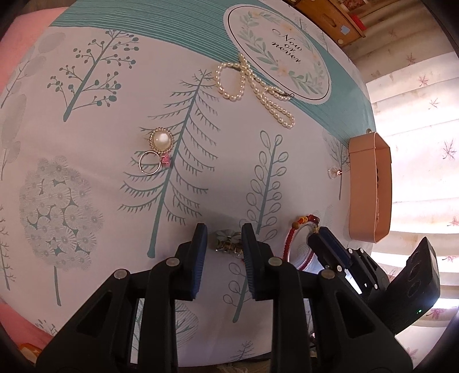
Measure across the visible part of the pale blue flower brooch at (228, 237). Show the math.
True size ≈ 1.9 cm
Opposite edges: (228, 253), (229, 229)
Apparent size = √((229 − 228)² + (253 − 229)²) = 24 px
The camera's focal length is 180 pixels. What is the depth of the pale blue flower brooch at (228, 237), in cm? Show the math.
Depth = focal length × true size / apparent size = 180 × 1.9 / 24 = 14.2 cm
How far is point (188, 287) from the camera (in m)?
0.06
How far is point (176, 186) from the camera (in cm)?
12.4
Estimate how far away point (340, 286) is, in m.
0.05
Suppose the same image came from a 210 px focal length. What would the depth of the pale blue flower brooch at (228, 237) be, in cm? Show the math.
Depth = focal length × true size / apparent size = 210 × 1.9 / 24 = 16.6 cm
